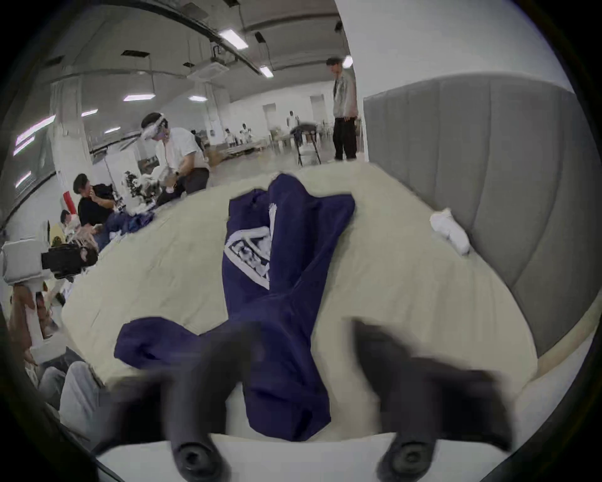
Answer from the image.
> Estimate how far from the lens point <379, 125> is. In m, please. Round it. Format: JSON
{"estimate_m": 0.63}
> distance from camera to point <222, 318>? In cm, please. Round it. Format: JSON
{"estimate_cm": 27}
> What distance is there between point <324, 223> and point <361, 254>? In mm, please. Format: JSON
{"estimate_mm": 123}
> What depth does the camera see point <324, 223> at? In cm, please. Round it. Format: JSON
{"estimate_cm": 42}
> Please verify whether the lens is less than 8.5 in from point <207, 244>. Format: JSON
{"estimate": false}
